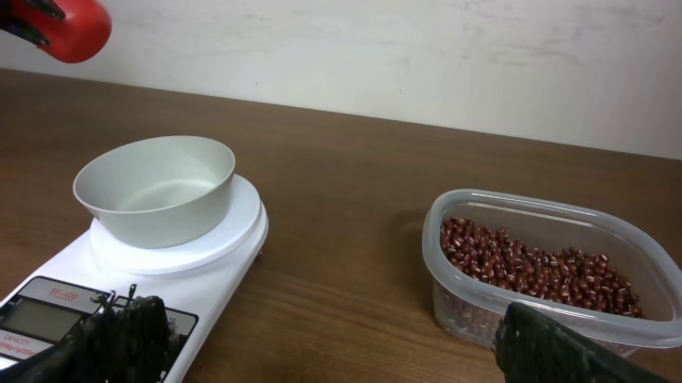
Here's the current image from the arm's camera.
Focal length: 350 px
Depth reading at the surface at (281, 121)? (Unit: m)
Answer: Roughly 0.587 meters.
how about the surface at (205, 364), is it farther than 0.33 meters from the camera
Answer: No.
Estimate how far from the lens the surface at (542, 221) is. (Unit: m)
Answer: Roughly 0.281 meters.
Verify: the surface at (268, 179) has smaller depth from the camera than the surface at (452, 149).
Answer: Yes.
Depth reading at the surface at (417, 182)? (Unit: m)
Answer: Roughly 0.444 meters.
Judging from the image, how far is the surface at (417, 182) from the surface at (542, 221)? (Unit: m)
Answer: Roughly 0.179 meters.
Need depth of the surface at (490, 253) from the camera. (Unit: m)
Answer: Roughly 0.260 meters.
